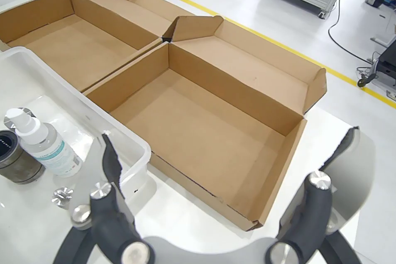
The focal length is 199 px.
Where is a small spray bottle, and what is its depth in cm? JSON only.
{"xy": [43, 145], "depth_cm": 22.9}
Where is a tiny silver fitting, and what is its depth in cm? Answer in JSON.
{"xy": [61, 196], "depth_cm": 25.7}
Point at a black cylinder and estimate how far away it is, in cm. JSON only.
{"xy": [6, 157], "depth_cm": 23.1}
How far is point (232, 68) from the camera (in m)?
0.42
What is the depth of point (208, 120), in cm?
39.8
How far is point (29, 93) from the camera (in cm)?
35.0
